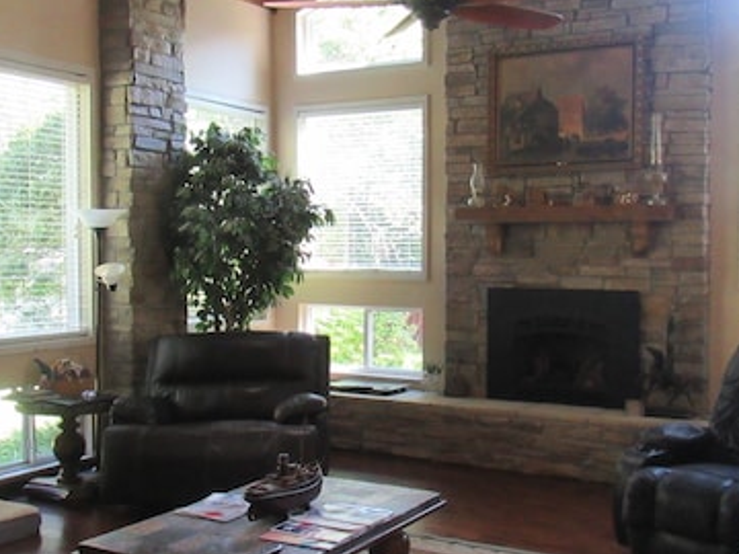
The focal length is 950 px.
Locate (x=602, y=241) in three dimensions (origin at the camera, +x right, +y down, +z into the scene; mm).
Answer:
(1575, -242, 6544)

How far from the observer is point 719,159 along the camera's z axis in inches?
249

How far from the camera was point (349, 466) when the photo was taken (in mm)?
6380

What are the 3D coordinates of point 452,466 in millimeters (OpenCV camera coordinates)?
(557, 1279, 6427)

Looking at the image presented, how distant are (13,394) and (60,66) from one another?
2.08 metres

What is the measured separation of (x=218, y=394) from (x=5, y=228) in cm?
163

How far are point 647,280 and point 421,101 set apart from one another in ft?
7.20

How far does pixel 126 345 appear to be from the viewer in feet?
20.3

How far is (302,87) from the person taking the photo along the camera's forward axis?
7801mm

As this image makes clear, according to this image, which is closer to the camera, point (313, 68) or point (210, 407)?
point (210, 407)

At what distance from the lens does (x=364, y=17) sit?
7.57m

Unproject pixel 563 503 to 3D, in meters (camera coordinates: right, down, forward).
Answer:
(1.11, 1.30, 5.51)

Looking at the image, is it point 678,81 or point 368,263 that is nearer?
point 678,81

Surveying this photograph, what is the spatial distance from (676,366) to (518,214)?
4.72 feet

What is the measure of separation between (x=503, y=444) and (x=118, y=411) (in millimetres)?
2546

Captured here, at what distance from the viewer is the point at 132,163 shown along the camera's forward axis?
6.17 meters

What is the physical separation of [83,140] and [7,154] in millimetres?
608

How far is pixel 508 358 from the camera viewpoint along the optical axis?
6782 mm

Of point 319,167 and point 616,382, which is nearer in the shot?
point 616,382

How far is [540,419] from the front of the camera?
20.4 ft

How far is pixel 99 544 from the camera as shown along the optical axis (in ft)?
10.3
